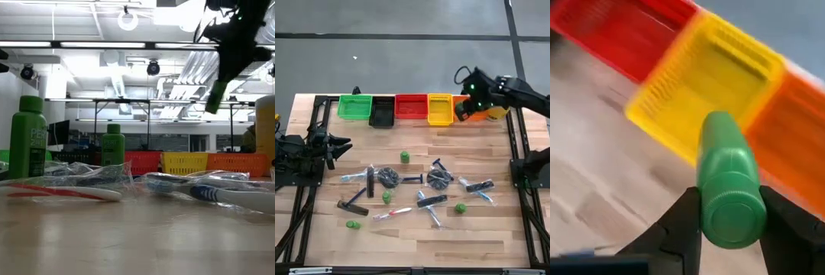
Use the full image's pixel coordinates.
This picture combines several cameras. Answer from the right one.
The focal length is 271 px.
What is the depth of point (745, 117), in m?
0.284
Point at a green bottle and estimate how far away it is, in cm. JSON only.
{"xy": [727, 185], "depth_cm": 8.9}
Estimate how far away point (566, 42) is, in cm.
36.4
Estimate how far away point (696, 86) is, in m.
0.344
